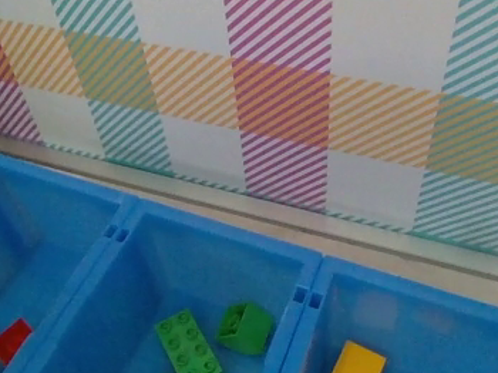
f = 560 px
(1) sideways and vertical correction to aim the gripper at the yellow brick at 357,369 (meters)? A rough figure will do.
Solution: 0.07 meters to the right / 0.27 meters down
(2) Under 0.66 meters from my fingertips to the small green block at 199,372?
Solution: yes
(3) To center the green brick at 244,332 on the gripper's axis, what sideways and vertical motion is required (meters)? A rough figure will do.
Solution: 0.01 meters to the left / 0.28 meters down
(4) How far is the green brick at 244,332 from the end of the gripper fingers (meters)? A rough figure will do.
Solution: 0.38 meters
